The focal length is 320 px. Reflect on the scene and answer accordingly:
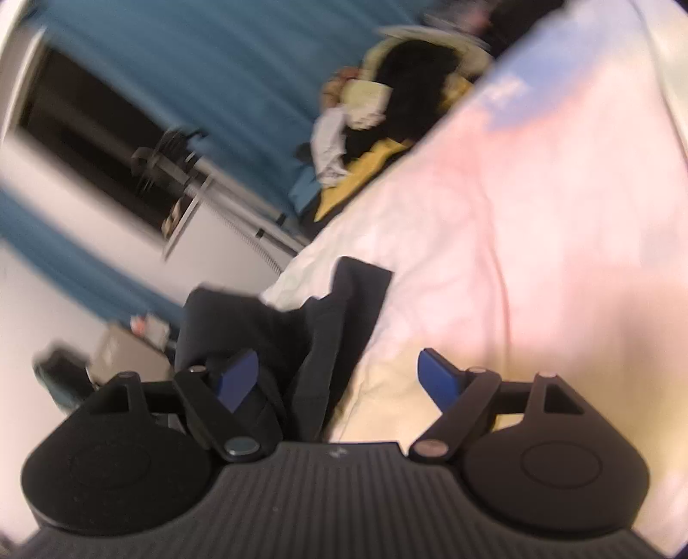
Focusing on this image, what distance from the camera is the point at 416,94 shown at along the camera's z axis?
0.770 metres

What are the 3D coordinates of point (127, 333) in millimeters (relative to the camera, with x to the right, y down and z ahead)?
(-959, 247, 1217)

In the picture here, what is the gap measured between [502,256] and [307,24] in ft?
4.398

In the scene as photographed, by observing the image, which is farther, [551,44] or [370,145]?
[370,145]

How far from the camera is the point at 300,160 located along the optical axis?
1.389 metres

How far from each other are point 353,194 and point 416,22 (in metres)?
0.912

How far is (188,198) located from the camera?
61.71 inches

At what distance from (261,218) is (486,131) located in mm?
1066

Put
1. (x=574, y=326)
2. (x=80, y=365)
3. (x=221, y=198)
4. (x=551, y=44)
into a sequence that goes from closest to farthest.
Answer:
1. (x=574, y=326)
2. (x=551, y=44)
3. (x=221, y=198)
4. (x=80, y=365)

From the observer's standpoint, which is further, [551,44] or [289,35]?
[289,35]

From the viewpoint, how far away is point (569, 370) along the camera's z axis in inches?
6.07

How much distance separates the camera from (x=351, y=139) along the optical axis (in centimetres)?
97.1

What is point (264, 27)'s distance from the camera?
1015mm

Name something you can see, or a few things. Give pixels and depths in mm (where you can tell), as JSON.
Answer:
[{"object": "pale pink bed sheet", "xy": [538, 241], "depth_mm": 219}, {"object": "dark window", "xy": [86, 142]}]

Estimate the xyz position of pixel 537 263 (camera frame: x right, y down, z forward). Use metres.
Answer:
(0.153, -0.011, 0.212)

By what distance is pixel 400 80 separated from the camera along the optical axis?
2.577 ft

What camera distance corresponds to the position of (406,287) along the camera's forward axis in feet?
1.039

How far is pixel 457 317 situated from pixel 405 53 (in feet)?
3.077
